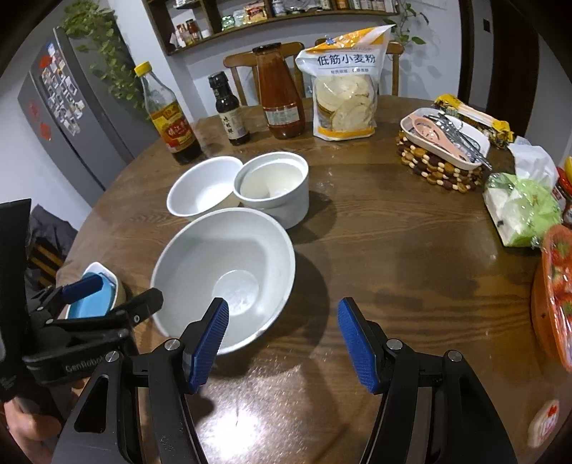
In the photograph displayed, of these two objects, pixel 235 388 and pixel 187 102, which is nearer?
pixel 235 388

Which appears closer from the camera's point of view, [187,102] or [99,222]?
[99,222]

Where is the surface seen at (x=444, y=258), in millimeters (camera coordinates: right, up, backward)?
(177, -16, -196)

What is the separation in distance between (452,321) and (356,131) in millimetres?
316

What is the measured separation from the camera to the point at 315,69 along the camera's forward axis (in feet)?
0.837

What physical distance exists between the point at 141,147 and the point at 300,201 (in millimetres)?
1388

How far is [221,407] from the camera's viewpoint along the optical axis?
16.2 cm

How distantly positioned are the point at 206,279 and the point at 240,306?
0.163ft

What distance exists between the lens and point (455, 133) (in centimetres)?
23.5

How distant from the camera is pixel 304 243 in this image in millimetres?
246

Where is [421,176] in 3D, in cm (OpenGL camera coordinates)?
(20.3, 10.0, -26.8)

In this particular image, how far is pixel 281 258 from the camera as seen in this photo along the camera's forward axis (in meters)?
0.194

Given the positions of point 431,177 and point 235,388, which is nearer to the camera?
point 235,388

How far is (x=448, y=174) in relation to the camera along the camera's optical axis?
236 mm

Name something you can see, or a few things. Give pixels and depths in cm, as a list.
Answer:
- worktop (393, 250): 21.8 cm

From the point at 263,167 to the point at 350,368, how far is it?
238 mm

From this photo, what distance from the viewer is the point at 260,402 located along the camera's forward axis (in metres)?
0.161

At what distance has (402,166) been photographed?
287 millimetres
